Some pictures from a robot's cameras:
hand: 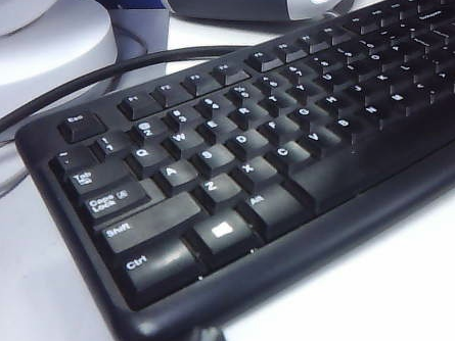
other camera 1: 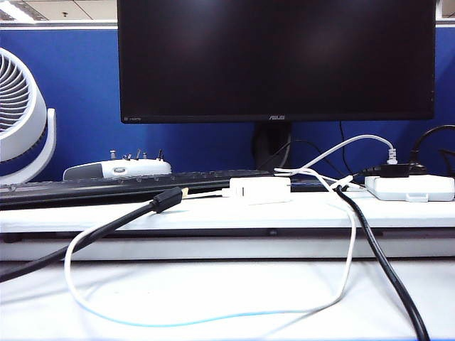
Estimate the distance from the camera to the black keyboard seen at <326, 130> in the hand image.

21.7 centimetres

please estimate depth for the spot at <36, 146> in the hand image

23.4 centimetres

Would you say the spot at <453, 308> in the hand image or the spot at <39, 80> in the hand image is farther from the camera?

The spot at <39, 80> in the hand image

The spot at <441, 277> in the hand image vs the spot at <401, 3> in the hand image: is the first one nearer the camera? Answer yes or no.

Yes

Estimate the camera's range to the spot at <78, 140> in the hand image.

23.1 centimetres

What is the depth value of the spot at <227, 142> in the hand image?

21.6 centimetres

